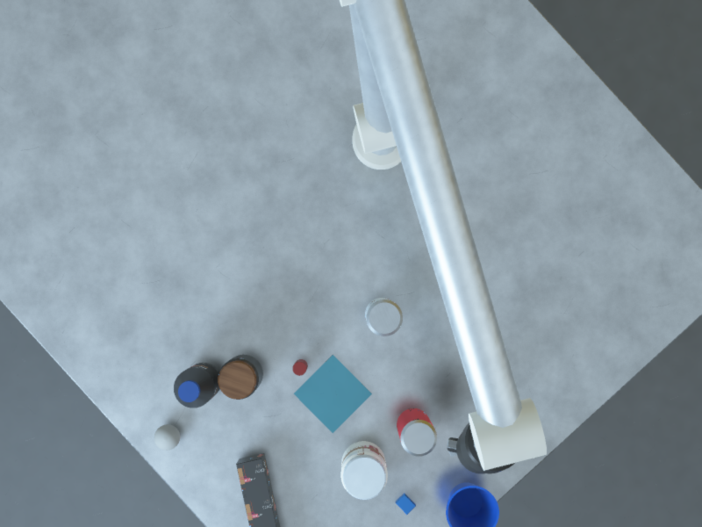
Before I do anything, I need to know how wide the can at (383,316) is. (in centimetres) 6 centimeters
Any idea how wide the tile at (333,393) is? (in centimetres) 9 centimeters
Say how far the tile at (333,393) is from the jar at (239,377). (in centimetres) 17 centimeters
